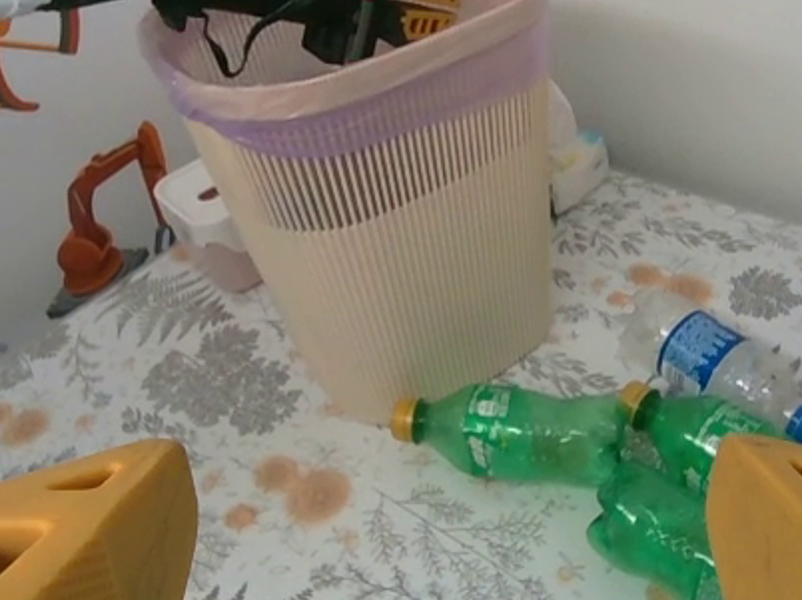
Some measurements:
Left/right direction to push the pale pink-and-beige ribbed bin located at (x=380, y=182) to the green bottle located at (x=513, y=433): right.
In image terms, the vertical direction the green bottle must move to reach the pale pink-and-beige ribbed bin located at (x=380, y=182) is up.
